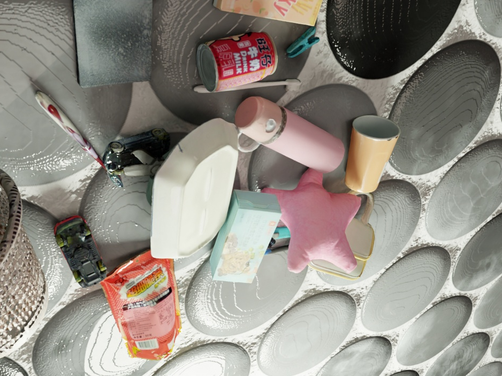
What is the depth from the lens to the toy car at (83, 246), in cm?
73.8
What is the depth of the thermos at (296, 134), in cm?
77.5
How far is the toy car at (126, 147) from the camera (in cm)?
69.2
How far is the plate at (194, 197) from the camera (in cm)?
72.5
